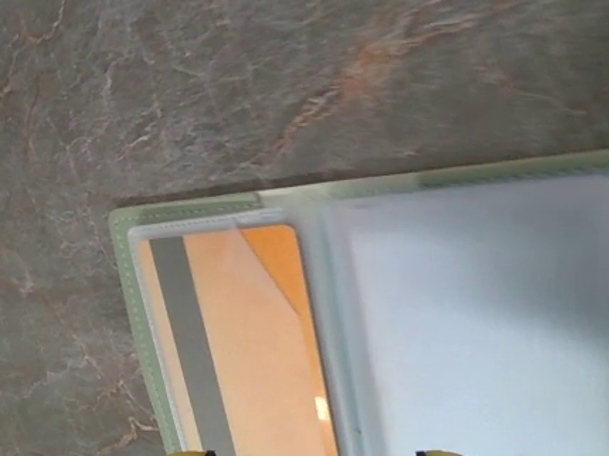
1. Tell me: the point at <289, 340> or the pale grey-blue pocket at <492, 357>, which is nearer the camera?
The closer one is the pale grey-blue pocket at <492, 357>.
